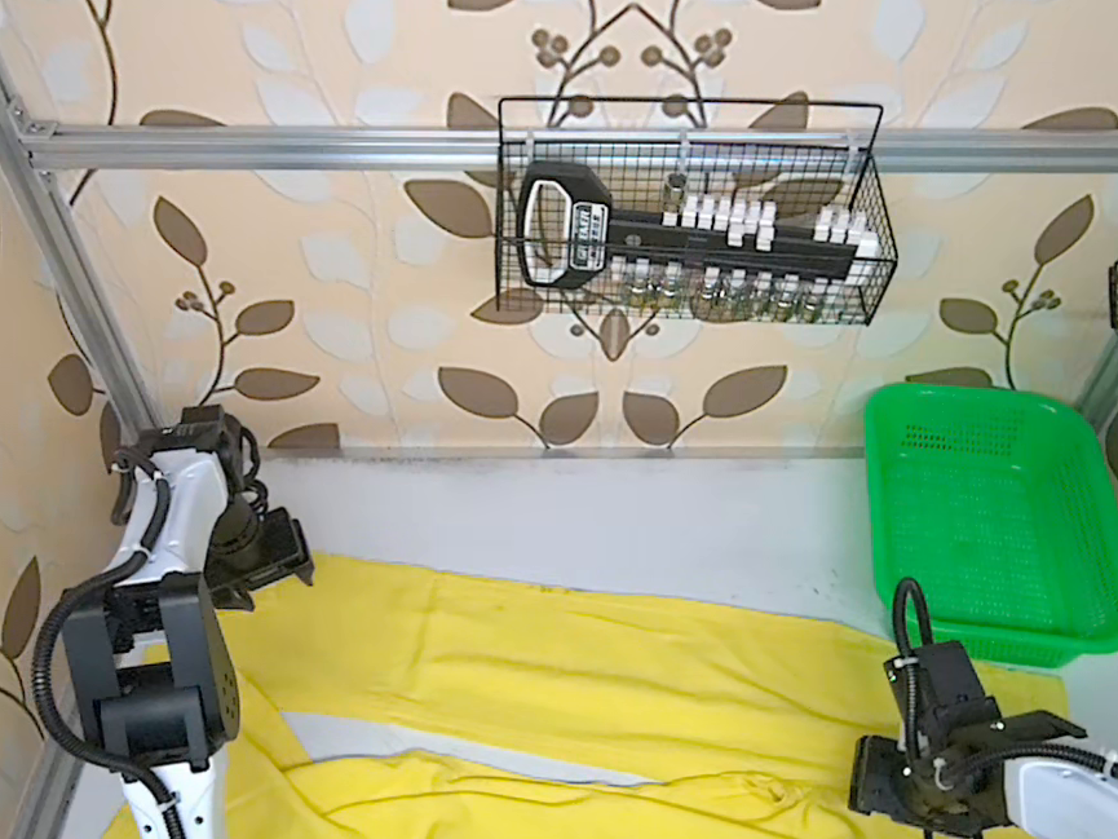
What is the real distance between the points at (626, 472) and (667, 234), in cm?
42.2
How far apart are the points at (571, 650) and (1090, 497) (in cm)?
61.4
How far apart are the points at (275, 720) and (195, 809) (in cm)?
34.3
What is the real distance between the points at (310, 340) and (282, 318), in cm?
4.0
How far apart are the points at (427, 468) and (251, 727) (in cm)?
40.2
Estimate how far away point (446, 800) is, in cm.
91.7
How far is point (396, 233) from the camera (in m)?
1.023
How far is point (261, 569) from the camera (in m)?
0.950
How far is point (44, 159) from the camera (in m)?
0.931
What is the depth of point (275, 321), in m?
1.114
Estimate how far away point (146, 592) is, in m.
0.647
